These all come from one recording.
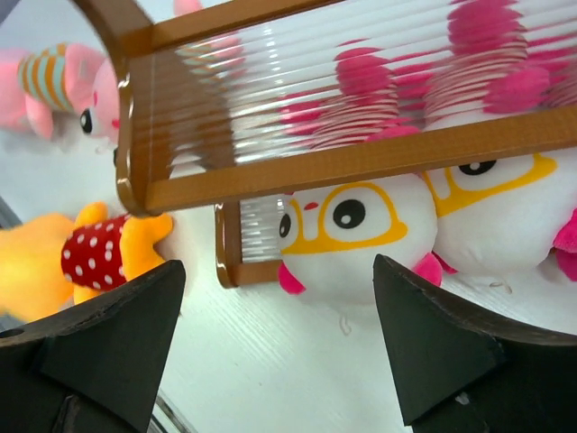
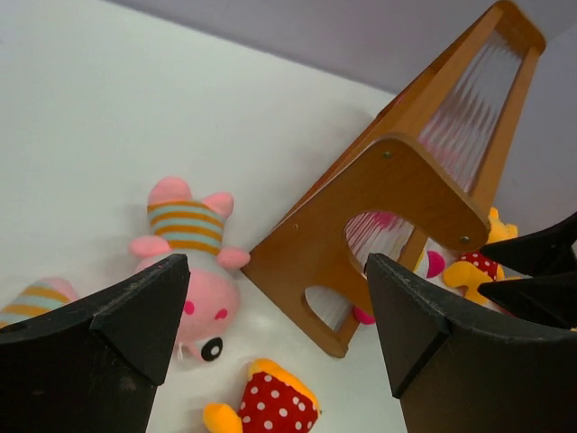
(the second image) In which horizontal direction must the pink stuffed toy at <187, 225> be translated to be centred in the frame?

Right

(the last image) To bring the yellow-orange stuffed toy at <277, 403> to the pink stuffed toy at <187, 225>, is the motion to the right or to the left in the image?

Left

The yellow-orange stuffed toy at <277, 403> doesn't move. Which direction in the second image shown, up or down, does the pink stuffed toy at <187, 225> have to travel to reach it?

Down

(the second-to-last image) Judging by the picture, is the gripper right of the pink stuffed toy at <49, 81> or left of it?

Right

